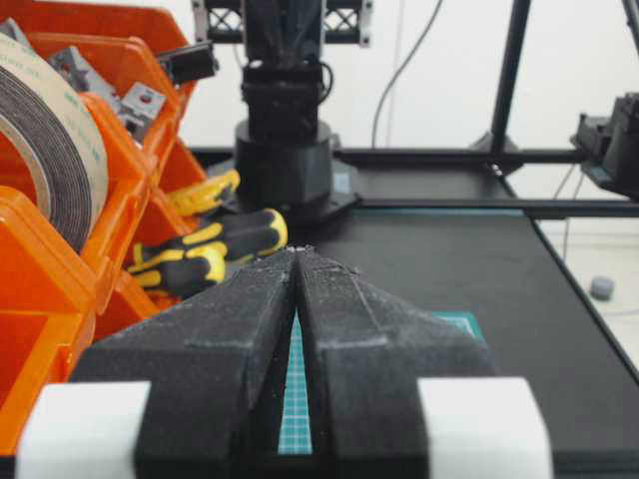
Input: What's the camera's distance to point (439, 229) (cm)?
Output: It's about 78.9 cm away.
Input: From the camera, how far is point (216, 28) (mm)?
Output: Roughly 733 mm from the viewpoint.
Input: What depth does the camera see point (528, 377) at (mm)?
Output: Looks like 89 mm.
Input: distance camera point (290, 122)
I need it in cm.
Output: 80.5 cm, roughly.
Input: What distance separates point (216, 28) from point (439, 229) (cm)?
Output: Roughly 36.0 cm in a straight line.
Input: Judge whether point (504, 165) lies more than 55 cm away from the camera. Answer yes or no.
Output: Yes
